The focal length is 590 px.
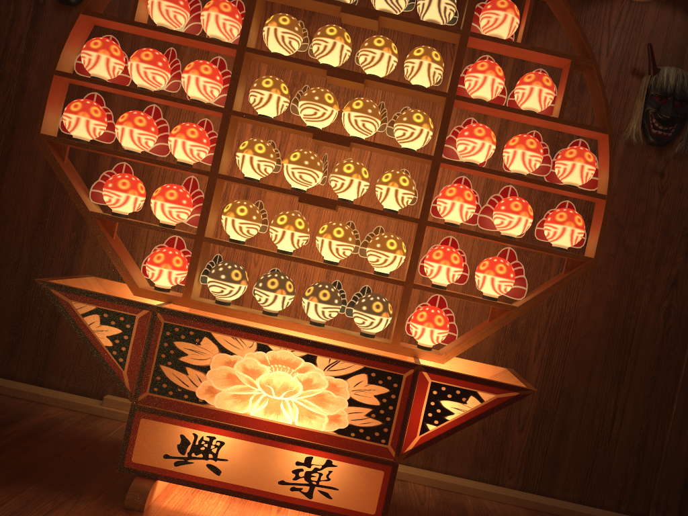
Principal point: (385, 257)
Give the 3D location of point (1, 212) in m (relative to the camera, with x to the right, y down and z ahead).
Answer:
(-1.70, -0.20, 2.63)

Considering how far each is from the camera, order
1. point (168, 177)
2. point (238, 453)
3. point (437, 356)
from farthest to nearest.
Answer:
point (168, 177)
point (437, 356)
point (238, 453)

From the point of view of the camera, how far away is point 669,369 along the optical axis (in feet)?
8.78

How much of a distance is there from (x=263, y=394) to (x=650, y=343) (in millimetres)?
1760

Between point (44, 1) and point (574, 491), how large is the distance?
320 cm

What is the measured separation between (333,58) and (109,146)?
1220mm

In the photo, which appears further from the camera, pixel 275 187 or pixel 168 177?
pixel 168 177

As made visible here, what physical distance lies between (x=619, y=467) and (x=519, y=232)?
1.34m

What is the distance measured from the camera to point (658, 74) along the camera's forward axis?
260 centimetres

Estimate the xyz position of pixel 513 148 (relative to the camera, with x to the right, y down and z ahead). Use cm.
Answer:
(44, -37, 203)

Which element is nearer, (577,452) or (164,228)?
(164,228)

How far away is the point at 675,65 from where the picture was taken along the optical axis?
2.66 metres

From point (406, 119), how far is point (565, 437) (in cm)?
162

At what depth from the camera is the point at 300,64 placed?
6.62 feet

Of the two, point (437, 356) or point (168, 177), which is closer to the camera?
point (437, 356)

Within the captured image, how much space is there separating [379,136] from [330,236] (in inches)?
31.6

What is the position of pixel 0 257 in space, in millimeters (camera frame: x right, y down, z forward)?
(-1709, -1, 2635)

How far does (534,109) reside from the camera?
206cm

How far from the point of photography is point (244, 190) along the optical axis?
2.64m

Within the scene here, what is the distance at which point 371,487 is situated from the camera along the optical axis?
1.91 meters

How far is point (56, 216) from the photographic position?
264 cm

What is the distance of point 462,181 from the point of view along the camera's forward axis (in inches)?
84.7

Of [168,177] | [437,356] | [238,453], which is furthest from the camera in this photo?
[168,177]
